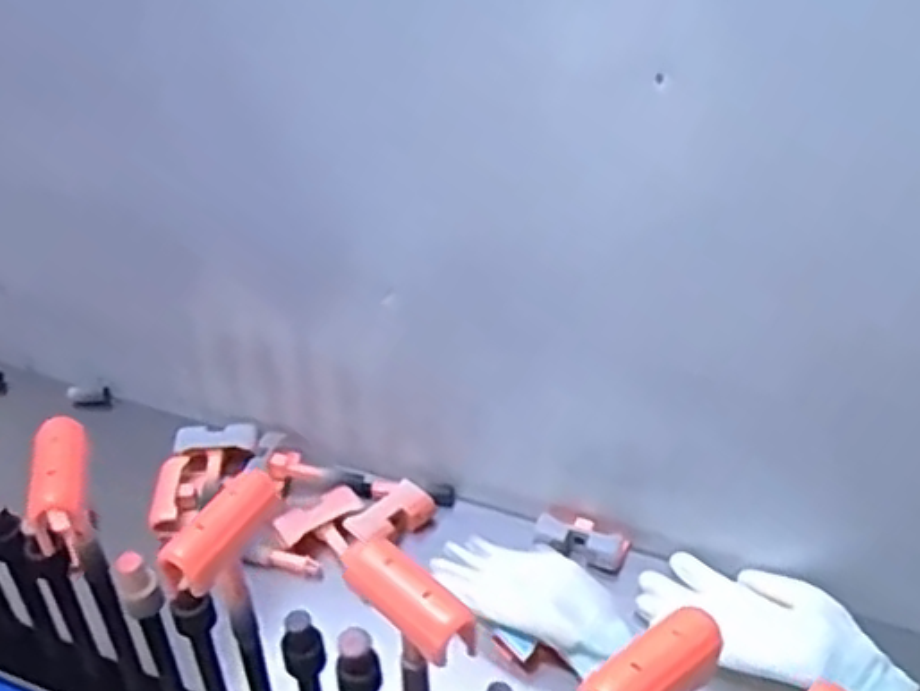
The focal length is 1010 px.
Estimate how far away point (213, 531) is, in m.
0.543
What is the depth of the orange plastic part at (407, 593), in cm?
51.6
